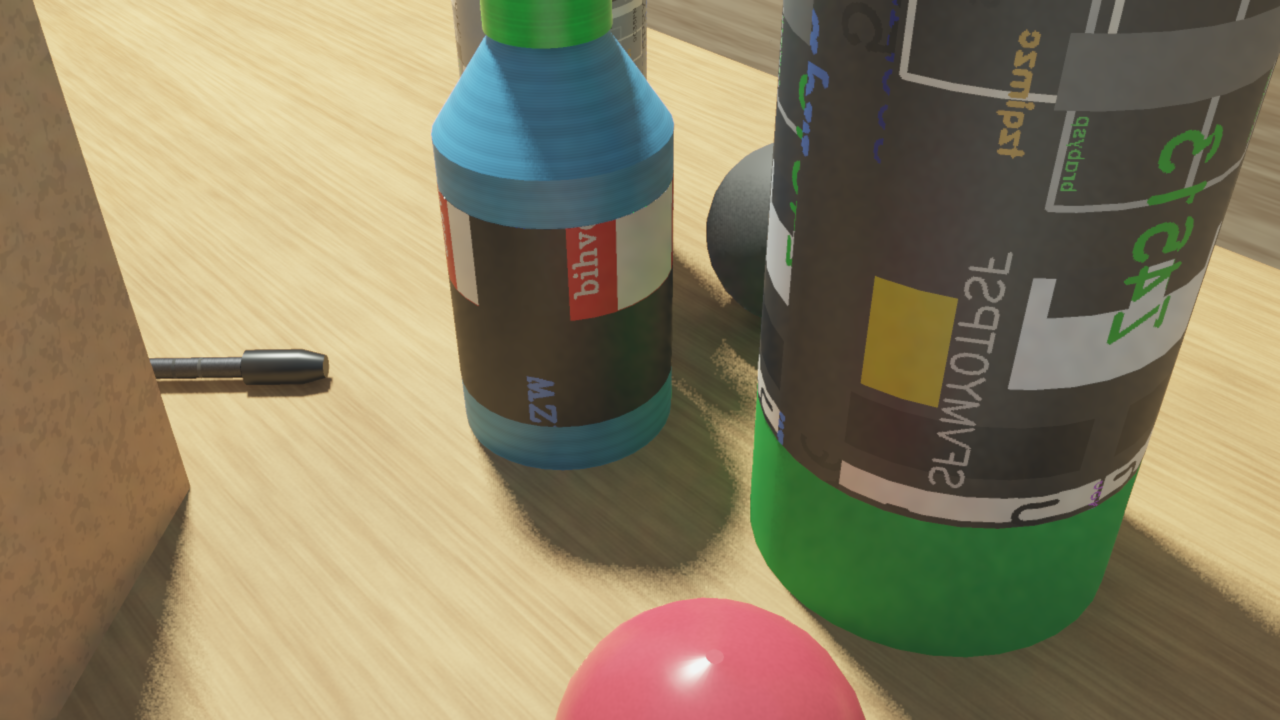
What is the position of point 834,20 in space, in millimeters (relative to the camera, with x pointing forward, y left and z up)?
(192, -33, 57)

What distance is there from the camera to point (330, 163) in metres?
0.45

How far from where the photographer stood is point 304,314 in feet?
1.21

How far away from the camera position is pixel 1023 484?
0.22 metres

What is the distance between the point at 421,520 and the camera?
291mm

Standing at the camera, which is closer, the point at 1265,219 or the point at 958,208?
the point at 958,208

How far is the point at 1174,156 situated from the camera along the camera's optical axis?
18.5 cm

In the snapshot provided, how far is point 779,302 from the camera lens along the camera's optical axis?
238 mm

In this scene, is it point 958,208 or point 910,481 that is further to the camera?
point 910,481

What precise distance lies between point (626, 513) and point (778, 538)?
4.4 centimetres

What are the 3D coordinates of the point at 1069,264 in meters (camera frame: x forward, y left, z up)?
(0.194, -0.073, 0.016)

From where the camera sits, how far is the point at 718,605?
0.651ft

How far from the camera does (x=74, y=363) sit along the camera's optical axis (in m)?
0.24

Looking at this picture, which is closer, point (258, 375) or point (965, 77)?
point (965, 77)

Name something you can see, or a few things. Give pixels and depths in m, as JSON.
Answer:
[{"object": "bottle", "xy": [558, 237], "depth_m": 0.264}]

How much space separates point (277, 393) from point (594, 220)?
0.13 meters

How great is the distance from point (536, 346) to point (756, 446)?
59 millimetres

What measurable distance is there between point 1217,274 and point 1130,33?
0.24 m
